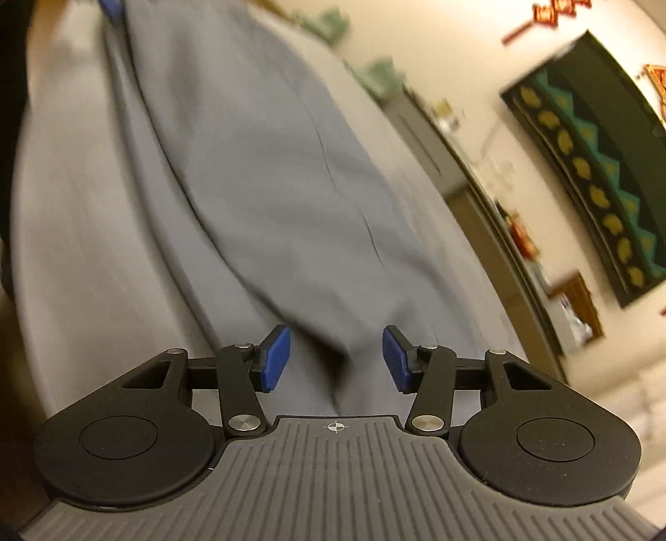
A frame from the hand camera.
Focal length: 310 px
7 ft — is pixel (591, 332) closer than that to the camera?
Answer: Yep.
How far is pixel (541, 151) from me, looking through this camera? Tell me briefly.
Answer: Close to 4.5 ft.
If I'm looking through this camera, how far away is pixel (291, 8)? Answer in a sentence.
Answer: I'd say 7.1 ft.
